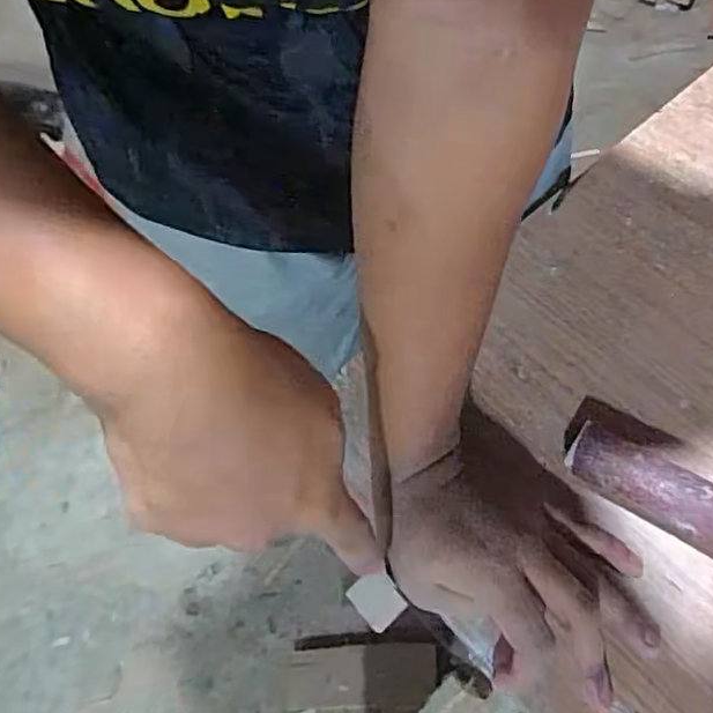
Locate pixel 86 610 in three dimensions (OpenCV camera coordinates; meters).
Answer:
(-0.433, 0.421, 1.217)

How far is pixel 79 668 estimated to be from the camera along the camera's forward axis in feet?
3.88

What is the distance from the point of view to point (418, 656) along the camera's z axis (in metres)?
1.04

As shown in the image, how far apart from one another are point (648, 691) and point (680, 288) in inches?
10.25

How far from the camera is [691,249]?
45.3cm

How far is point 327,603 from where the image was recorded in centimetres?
112.8

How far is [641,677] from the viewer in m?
0.34

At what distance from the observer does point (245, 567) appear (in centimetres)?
118.6

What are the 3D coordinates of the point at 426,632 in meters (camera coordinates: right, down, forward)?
(0.120, 0.430, 1.055)

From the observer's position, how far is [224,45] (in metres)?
0.35

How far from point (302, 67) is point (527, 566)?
0.28m

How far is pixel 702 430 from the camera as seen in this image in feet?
1.27

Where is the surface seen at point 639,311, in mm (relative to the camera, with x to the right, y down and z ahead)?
(201, -32, 444)

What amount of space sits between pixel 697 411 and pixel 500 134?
0.24 meters

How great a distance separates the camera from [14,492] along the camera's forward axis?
1348 mm
